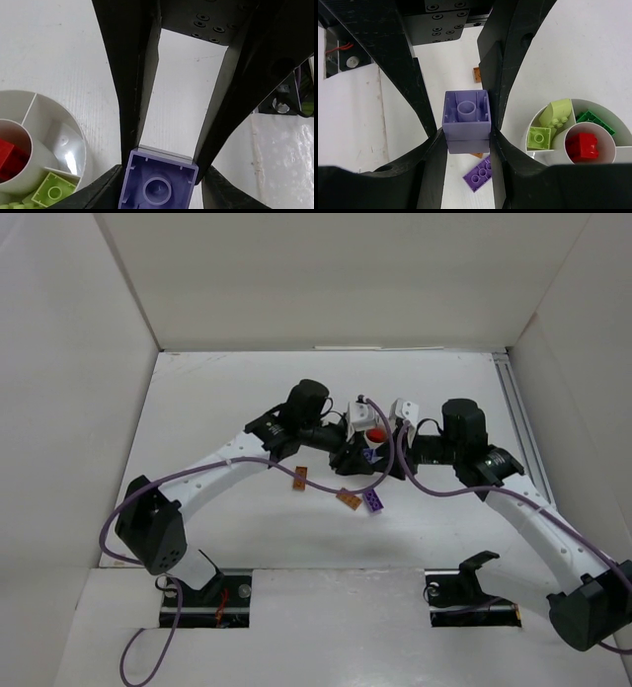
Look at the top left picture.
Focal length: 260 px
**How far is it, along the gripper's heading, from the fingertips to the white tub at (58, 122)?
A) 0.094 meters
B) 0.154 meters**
B

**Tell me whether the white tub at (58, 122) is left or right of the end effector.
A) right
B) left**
B

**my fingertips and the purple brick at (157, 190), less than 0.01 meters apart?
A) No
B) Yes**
A

